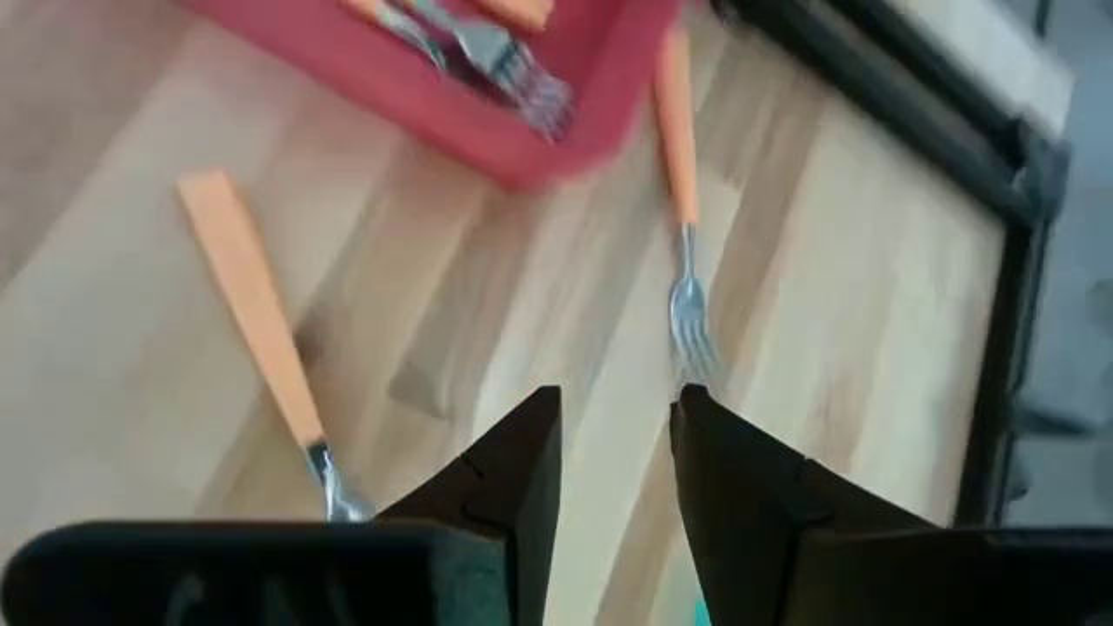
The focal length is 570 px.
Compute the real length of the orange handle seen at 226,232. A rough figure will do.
Approximately 11 cm.

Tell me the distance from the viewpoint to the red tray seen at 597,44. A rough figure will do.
I'd estimate 30 cm.

